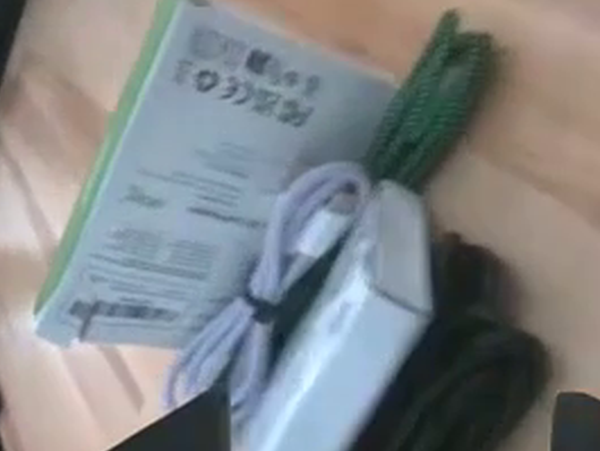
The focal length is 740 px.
farther item, pixel (449, 286) vs pixel (1, 94): Pixel (1, 94)
depth of pixel (533, 295): 19.6 centimetres
pixel (50, 5)-pixel (175, 177) closer to camera: Pixel (175, 177)
pixel (73, 134) depth from viewpoint: 47.7 centimetres
measured distance pixel (175, 177) to pixel (354, 309): 8.8 centimetres
Euclidean distance pixel (449, 286) to pixel (73, 134): 34.4 centimetres
distance from camera to pixel (354, 309): 15.9 centimetres
